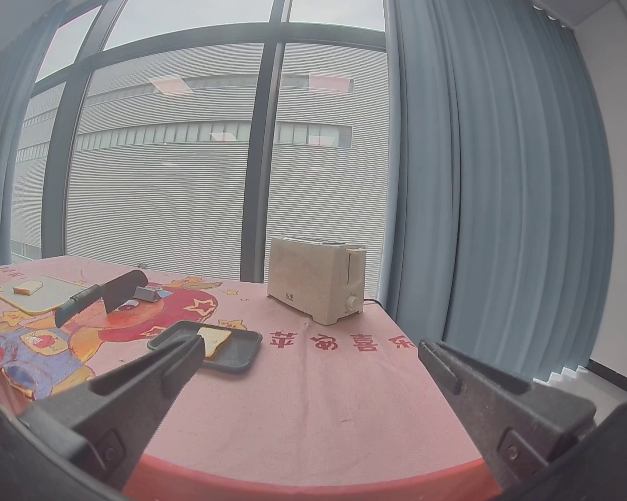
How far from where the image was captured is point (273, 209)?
102.2 centimetres

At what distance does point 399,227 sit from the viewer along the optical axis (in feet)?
2.79

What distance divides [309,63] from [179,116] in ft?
2.38

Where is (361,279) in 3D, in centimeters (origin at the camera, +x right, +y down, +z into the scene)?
(10.7, 6.7, 51.1)

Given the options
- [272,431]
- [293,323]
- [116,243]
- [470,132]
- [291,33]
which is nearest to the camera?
[272,431]

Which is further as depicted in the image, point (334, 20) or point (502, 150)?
point (334, 20)

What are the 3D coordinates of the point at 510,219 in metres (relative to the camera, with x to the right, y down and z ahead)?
(0.913, -0.127, 0.865)

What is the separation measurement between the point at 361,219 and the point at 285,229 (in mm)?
348

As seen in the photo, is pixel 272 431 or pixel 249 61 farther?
pixel 249 61

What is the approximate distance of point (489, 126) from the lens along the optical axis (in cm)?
80.5

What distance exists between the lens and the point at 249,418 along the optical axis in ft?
0.69

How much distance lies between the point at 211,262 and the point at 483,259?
4.146 ft

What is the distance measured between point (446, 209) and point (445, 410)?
70.7 cm

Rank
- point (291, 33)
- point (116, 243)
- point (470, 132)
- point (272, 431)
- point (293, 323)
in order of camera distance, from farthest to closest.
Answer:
point (116, 243)
point (291, 33)
point (470, 132)
point (293, 323)
point (272, 431)

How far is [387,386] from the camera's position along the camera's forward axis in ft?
0.90

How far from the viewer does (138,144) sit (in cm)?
99.9

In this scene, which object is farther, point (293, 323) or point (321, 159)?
point (321, 159)

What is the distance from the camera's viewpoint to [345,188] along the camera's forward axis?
1009 millimetres

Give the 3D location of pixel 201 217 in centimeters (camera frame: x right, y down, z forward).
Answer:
(-55.0, -15.6, 105.1)

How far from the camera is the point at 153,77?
94.3cm

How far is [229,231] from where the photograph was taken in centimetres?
105.8

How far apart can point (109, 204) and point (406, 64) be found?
1702mm

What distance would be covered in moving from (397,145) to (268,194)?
58.8 cm
